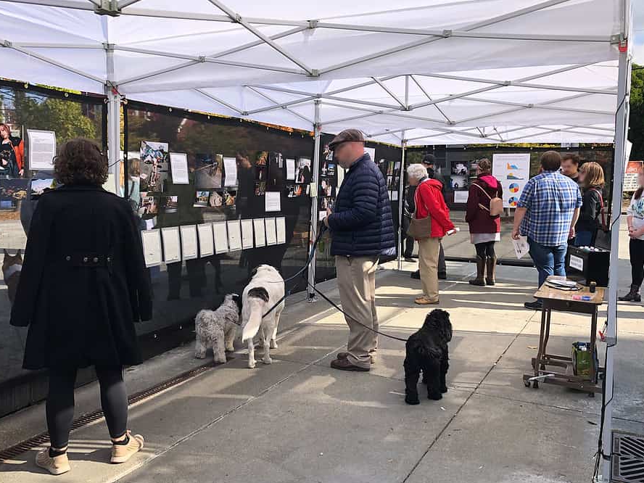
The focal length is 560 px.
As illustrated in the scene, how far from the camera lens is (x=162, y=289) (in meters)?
5.36

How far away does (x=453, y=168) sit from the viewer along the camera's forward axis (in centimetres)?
1061

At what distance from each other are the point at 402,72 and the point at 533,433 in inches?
112

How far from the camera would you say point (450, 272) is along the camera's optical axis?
34.5ft

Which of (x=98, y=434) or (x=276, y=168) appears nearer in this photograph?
(x=98, y=434)

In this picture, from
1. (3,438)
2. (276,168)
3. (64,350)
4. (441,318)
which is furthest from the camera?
(276,168)

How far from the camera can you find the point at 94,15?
12.6ft

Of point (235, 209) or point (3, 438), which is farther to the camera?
point (235, 209)

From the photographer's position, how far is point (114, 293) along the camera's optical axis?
3.09 m

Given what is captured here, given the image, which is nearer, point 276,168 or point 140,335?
point 140,335

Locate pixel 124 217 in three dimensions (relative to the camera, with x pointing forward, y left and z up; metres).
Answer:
(3.12, 1.10, 0.13)

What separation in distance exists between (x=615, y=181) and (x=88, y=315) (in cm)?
300

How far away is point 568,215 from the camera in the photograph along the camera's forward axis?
5899 mm

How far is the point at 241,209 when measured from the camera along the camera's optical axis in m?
6.39

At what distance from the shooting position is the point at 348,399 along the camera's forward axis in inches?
170

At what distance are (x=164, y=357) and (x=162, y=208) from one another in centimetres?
142

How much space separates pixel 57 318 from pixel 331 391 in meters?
2.24

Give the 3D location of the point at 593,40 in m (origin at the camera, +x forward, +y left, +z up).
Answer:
(3.68, -1.75, 1.30)

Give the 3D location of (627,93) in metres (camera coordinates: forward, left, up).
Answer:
(3.27, -1.76, 0.85)

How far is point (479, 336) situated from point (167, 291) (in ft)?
10.9

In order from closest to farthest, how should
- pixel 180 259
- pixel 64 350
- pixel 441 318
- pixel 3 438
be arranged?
pixel 64 350 < pixel 3 438 < pixel 441 318 < pixel 180 259

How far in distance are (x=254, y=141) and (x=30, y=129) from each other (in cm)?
283

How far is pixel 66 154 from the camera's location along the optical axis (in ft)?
9.88
